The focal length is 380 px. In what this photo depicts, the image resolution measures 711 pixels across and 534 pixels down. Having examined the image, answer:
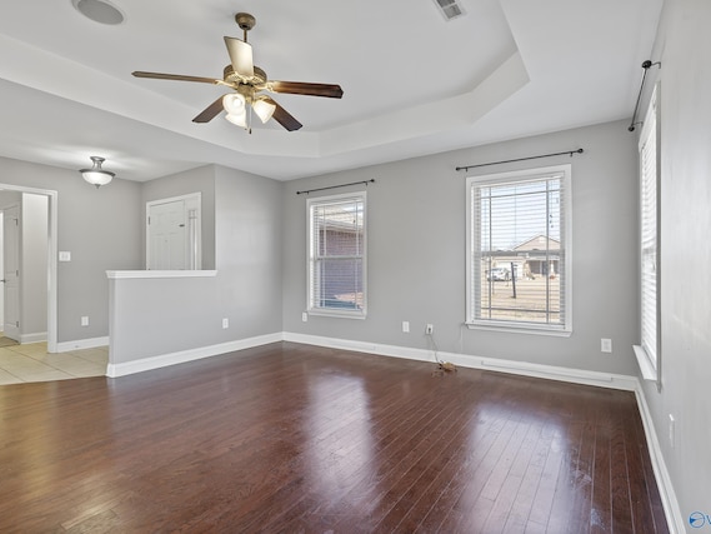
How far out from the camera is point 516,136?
415cm

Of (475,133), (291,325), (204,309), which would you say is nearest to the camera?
(475,133)

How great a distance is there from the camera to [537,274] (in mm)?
4086

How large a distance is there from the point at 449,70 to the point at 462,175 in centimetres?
142

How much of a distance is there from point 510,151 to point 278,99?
2547 mm

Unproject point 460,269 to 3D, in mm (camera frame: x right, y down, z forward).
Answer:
(1233, 30, 4531)

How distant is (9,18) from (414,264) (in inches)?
165

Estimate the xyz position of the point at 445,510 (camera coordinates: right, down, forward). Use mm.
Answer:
(434, 1179, 1861)

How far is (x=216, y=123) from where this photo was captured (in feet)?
14.1

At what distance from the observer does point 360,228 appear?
17.7 feet

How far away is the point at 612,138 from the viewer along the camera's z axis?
12.1 feet

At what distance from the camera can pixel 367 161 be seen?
5.08m

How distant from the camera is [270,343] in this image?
19.4ft

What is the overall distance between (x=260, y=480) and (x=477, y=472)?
1.23m

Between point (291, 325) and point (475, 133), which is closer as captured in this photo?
point (475, 133)

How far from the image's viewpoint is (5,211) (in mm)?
6352

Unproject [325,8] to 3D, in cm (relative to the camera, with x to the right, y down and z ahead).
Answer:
(-20, -170, 252)

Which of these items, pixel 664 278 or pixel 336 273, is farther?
pixel 336 273

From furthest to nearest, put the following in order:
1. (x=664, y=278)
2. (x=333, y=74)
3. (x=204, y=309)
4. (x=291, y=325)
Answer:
(x=291, y=325) → (x=204, y=309) → (x=333, y=74) → (x=664, y=278)

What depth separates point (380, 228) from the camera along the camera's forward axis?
516 cm

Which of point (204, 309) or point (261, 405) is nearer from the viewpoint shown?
point (261, 405)

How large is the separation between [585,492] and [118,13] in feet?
13.1

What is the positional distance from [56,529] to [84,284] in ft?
15.9
